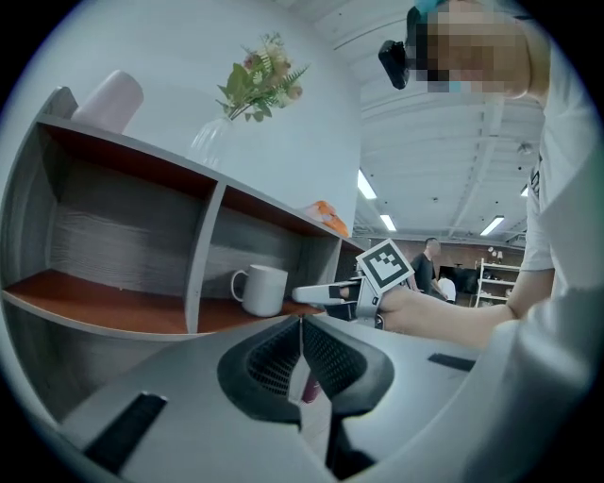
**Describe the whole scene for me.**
A gripper points toward a grey shelf unit with reddish-brown shelf surfaces, and flowers in a clear vase stand on top of it. A person on the right reaches toward the shelf wearing a device with a black and white square marker. Behind them is a large room with ceiling lights, other people and a storage rack.

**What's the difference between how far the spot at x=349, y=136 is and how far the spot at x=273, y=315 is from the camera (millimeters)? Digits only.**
431

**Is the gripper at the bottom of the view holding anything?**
No, nothing clearly held

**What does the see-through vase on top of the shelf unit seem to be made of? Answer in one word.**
Glass

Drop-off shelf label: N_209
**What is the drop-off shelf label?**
N_209

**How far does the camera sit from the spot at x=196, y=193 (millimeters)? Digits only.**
216

